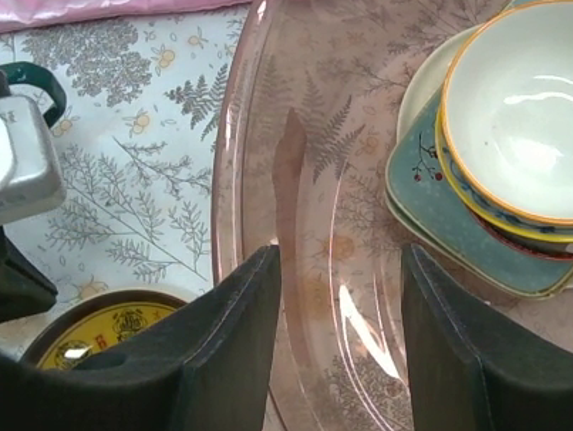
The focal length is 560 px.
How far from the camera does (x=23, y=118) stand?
0.694ft

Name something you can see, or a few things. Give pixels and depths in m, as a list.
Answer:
- translucent pink plastic bin (316, 266): 0.387 m
- cream bowl (565, 124): 0.250 m
- pale green tray (458, 224): 0.344 m

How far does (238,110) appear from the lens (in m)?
0.251

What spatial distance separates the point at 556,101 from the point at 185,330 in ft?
0.755

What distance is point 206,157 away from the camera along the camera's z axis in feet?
1.392

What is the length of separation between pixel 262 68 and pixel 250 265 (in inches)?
6.14

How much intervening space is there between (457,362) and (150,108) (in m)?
0.405

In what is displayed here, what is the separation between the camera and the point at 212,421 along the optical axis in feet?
0.253

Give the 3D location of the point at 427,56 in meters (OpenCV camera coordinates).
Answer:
(0.111, -0.126, 0.427)

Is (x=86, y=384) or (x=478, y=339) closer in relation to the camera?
(x=86, y=384)

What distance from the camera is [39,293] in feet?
1.076

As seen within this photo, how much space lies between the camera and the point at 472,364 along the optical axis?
0.070m

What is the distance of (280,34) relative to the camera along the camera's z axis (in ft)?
0.898

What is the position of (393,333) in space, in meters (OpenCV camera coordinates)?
(0.071, 0.078, 0.367)

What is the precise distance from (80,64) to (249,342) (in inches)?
16.56

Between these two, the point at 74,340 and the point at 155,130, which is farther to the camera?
the point at 155,130

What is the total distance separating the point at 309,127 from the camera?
421mm

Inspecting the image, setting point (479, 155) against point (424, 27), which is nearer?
point (479, 155)
